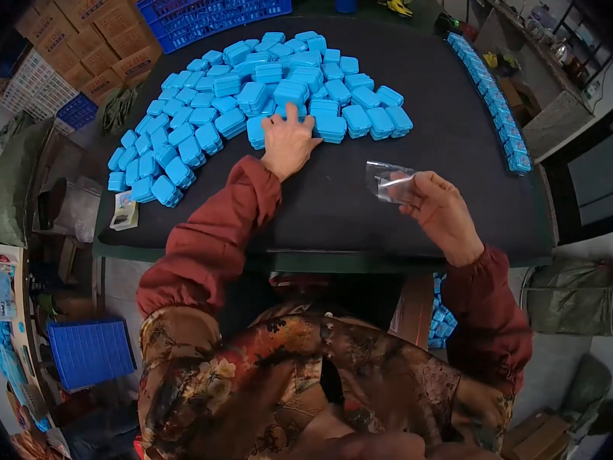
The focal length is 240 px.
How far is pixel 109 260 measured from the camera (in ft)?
3.873

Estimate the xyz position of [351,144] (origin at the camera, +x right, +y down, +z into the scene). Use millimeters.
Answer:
(86, -167, 431)

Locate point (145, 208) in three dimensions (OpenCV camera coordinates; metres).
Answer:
(-0.350, -0.050, 0.423)

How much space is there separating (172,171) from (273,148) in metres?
0.211

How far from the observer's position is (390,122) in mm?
393

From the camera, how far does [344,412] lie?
165mm

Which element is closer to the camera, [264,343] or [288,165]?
[264,343]

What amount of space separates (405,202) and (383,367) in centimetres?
21.9

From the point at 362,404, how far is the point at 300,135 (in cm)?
36.6

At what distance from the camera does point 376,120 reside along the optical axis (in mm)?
397

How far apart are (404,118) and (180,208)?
48.3cm

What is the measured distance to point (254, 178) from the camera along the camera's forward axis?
0.300 m

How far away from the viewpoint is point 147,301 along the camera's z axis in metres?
0.209

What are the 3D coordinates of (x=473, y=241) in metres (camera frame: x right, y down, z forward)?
(0.202, 0.013, 0.232)

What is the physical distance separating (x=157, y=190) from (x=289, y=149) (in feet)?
0.891

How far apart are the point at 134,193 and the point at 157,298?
31.6 centimetres

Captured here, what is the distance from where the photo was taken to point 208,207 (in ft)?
0.952

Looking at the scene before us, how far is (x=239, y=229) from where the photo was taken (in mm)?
299

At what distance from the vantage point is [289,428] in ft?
0.475
